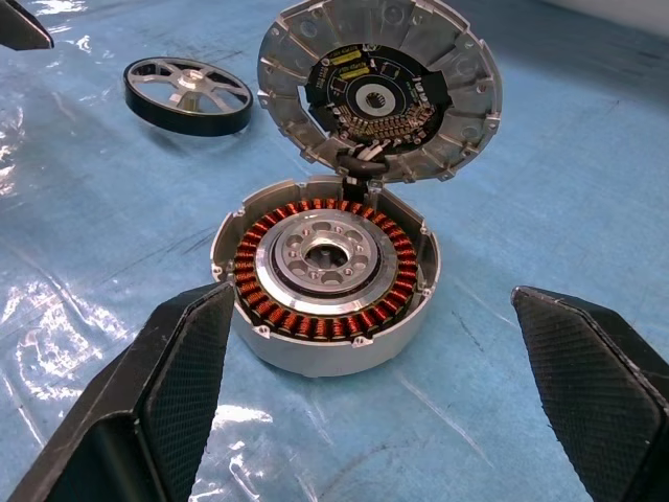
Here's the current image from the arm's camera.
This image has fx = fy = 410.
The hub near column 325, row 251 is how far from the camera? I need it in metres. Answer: Around 0.182 m.
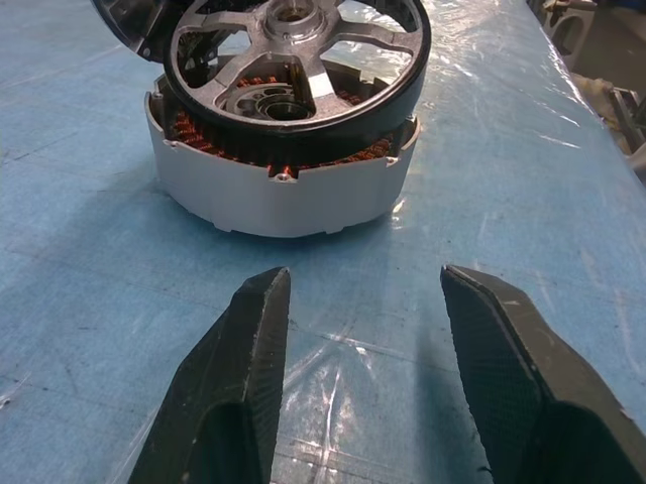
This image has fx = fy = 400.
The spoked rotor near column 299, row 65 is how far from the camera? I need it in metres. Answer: Around 0.114 m.
